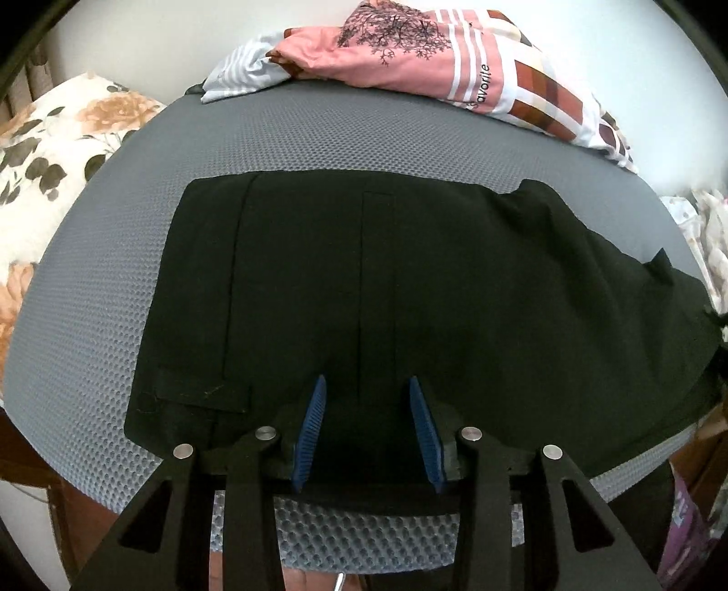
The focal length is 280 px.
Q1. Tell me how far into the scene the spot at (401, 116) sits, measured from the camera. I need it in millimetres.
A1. 287 mm.

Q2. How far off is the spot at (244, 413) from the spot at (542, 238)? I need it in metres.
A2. 0.217 m.

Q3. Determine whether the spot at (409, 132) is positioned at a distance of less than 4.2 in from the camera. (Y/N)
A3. N.

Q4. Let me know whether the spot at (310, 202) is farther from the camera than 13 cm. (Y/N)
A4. Y.

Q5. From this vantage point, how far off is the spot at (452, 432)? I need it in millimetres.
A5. 78 mm.

